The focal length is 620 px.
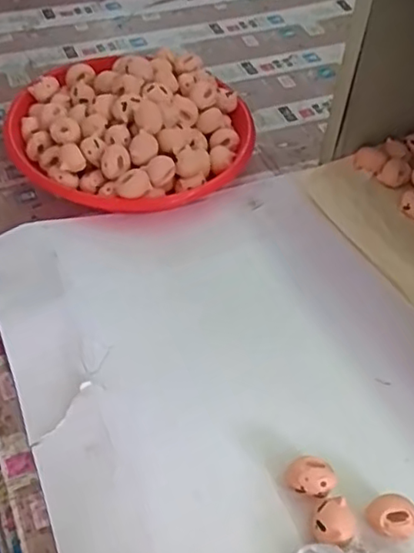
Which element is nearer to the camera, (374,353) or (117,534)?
(117,534)

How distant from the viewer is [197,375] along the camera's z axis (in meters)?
0.454

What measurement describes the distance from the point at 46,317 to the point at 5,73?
0.366m

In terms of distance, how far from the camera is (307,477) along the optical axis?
38.7cm

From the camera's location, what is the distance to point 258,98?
2.304 ft

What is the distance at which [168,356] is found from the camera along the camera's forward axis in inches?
18.06

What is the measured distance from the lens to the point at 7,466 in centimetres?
40.3

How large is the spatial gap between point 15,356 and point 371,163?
1.224 ft

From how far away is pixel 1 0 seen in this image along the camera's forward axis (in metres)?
0.812

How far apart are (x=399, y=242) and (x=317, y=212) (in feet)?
0.255

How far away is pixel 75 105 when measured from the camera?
601mm

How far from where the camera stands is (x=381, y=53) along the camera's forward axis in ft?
1.780

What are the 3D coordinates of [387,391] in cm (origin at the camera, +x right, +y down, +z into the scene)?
(13.5, 8.6, 46.2)

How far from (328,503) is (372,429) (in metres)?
0.081

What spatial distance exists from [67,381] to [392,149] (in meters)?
0.378

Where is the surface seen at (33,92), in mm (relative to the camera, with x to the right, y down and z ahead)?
(-176, -187, 625)

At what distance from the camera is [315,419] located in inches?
17.33

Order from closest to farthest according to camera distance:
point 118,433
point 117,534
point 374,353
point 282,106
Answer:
point 117,534 → point 118,433 → point 374,353 → point 282,106

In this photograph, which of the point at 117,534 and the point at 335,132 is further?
the point at 335,132

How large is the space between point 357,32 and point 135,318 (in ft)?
0.974

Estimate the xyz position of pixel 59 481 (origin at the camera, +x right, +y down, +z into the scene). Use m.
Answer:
(-0.095, 0.132, 0.394)

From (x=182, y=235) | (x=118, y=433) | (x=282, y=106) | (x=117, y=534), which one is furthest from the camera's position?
(x=282, y=106)

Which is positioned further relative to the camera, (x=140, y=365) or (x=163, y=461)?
(x=140, y=365)
